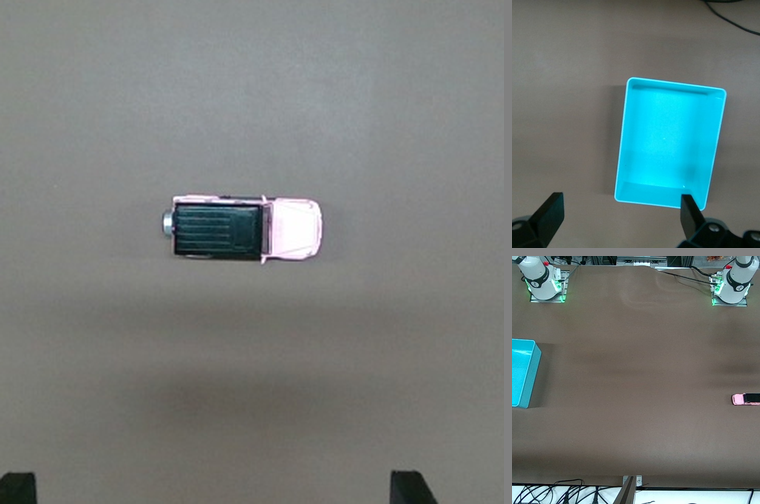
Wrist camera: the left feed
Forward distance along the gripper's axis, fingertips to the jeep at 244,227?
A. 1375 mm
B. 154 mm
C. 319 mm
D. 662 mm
C. 319 mm
